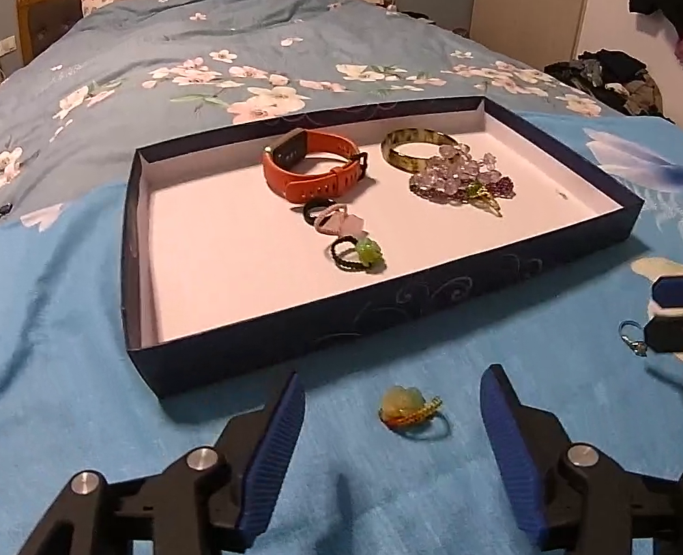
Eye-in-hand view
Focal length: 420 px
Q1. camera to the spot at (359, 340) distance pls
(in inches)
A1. 7.3 in

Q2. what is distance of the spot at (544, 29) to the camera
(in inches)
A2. 68.2 in

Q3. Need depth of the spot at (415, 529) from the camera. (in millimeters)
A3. 122 mm

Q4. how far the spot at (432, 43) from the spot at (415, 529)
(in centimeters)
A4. 117.8 cm

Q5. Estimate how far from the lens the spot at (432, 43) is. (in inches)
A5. 40.1 in

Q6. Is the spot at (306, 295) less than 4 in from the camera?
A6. No

